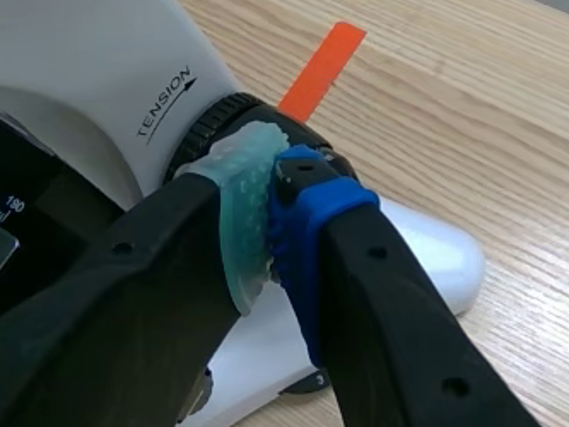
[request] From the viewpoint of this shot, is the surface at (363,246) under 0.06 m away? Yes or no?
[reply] no
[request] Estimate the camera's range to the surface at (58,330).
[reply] Depth: 7.5 cm.
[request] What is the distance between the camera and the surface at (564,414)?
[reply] Roughly 31.2 cm.
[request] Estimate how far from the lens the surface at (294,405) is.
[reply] Somewhere near 33.5 cm.
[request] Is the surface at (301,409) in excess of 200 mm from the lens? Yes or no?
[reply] yes
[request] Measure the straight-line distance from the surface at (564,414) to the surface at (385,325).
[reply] roughly 27.6 cm
